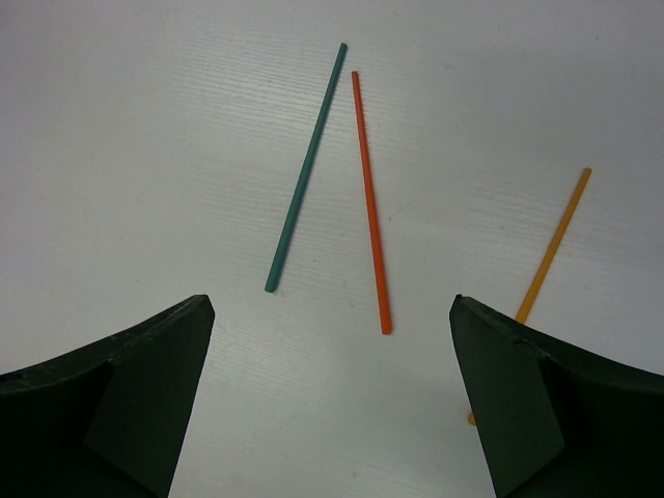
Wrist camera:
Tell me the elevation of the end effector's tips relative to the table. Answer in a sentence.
The tips are 14.8 centimeters up.
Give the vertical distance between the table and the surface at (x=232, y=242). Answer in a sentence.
It's 0.0 centimeters up.
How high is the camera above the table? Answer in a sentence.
It's 29.2 centimeters up.
